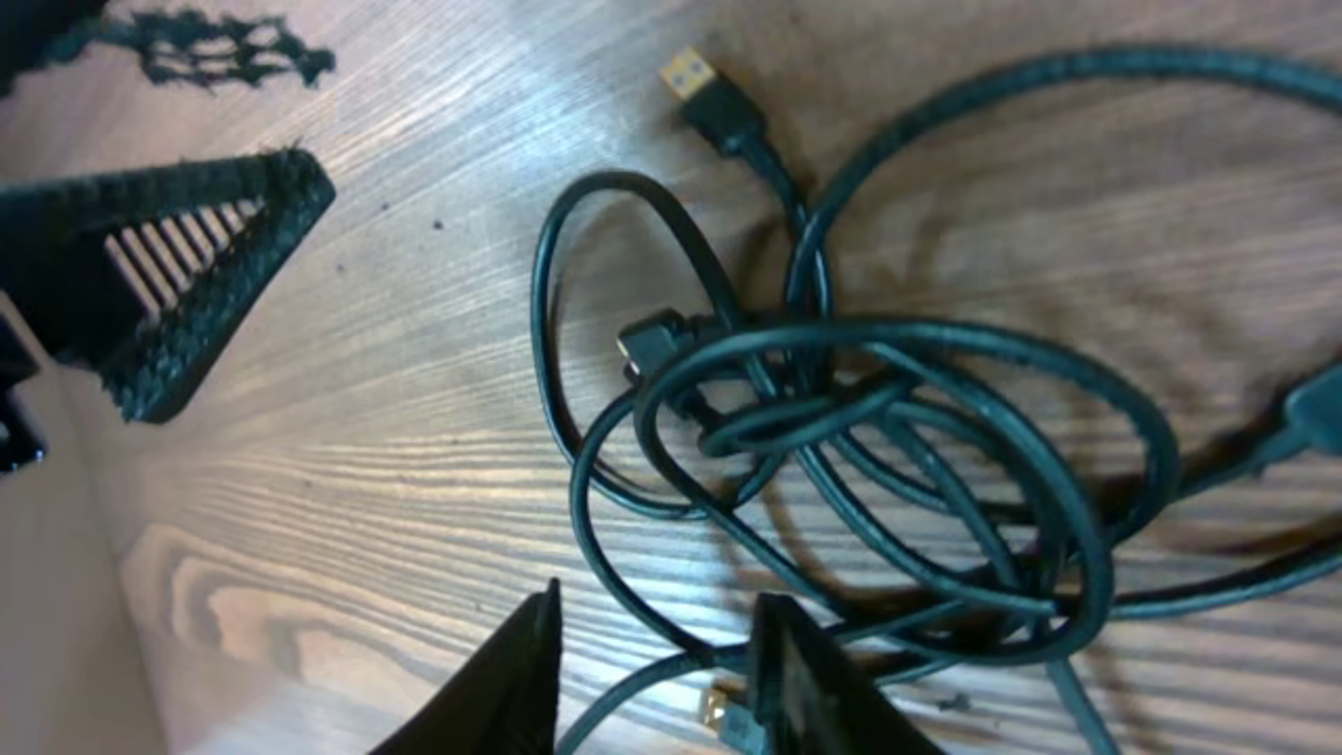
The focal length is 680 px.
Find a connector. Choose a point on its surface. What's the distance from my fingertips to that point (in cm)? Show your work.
Where the fingertips would meet: at (662, 625), depth ≈ 9.5 cm
Connector: at (720, 112), depth ≈ 17.8 cm
Forward = object depth - fingertip depth = 17.8 - 9.5 = 8.3 cm
Right of the fingertips ≈ 1.5 cm
Down from the fingertips ≈ -10.4 cm
Distance = sqrt(forward^2 + right^2 + down^2) = sqrt(8.3^2 + 1.5^2 + (-10.4)^2) = 13.4 cm
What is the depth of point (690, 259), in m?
0.190
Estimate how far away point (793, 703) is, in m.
0.077
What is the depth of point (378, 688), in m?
0.367
